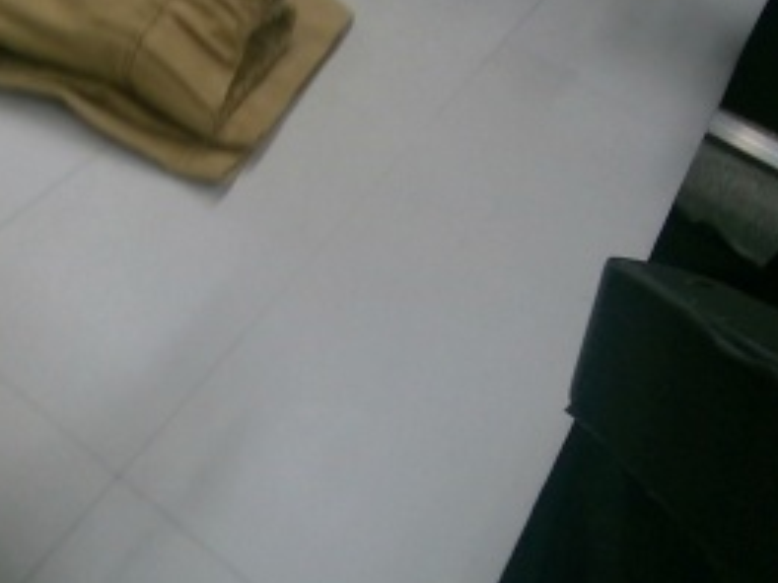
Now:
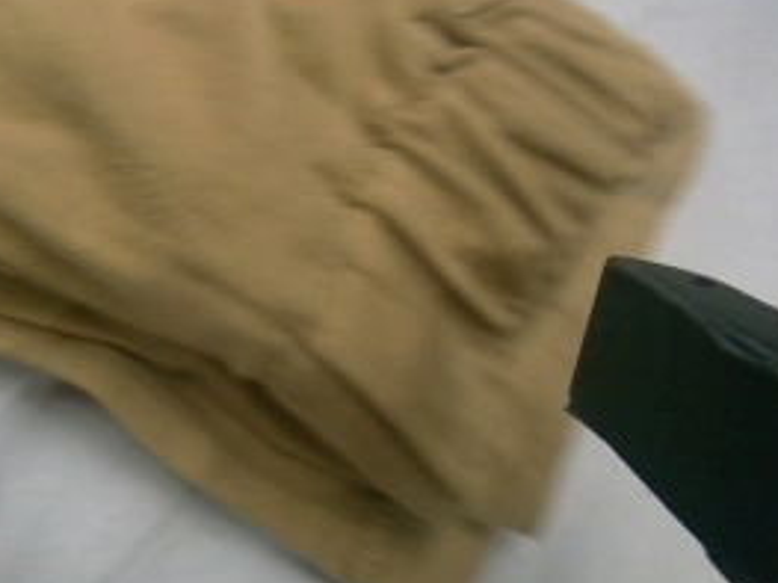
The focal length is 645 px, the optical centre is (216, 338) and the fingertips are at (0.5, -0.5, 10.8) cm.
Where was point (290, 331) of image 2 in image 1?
[135, 40]
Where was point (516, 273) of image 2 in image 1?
[230, 37]
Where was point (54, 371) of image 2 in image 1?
[41, 86]
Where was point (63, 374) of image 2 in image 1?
[46, 91]
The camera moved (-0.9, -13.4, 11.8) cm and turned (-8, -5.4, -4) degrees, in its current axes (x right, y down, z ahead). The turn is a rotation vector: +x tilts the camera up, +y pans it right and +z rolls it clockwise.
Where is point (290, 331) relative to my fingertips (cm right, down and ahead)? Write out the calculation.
Match in image 1: (135, 40)
Lens distortion: small
With the camera's turn undone = (135, 40) rotated by (8, 5.4, 4) degrees = (218, -79)
Shift in y = -79 − 331 = -410 px
Pixels from centre = -79 − 338 = -417 px
Depth = (focal length × move down − pixels from centre × move ahead) ÷ shift = (645 × (-13.4) − (-417) × 11.8) ÷ (-410) = (-8643 − (-4920.6)) ÷ (-410) = -3722.4 ÷ (-410) = 9.1 cm
Right of the camera = (x − centre x) × depth ÷ focal length = (290 − 216) × 9.1 ÷ 645 = 1.0 cm
Down from the camera = (y − centre y) × depth ÷ focal length = (331 − 338) × 9.1 ÷ 645 = -0.1 cm
Offset = (right, down, depth) − fingertips = (1.0, -0.1, 9.1) − (0.5, -0.5, 10.8) = (0.5, 0.4, -1.7) cm
Between the fingers? yes
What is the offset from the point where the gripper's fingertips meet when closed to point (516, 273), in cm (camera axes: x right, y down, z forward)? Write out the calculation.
Match in image 1: (230, 37)
Lens distortion: small
With the camera's turn undone = (230, 37) rotated by (8, 5.4, 4) degrees = (321, -80)
Shift in y = -80 − 273 = -353 px
Pixels from centre = -80 − 338 = -418 px
Depth = (focal length × move down − pixels from centre × move ahead) ÷ shift = (645 × (-13.4) − (-418) × 11.8) ÷ (-353) = (-8643 − (-4932.4)) ÷ (-353) = -3710.6 ÷ (-353) = 10.5 cm
Right of the camera = (x − centre x) × depth ÷ focal length = (516 − 216) × 10.5 ÷ 645 = 4.9 cm
Down from the camera = (y − centre y) × depth ÷ focal length = (273 − 338) × 10.5 ÷ 645 = -1.1 cm
Offset = (right, down, depth) − fingertips = (4.9, -1.1, 10.5) − (0.5, -0.5, 10.8) = (4.4, -0.6, -0.3) cm
Between the fingers? maybe
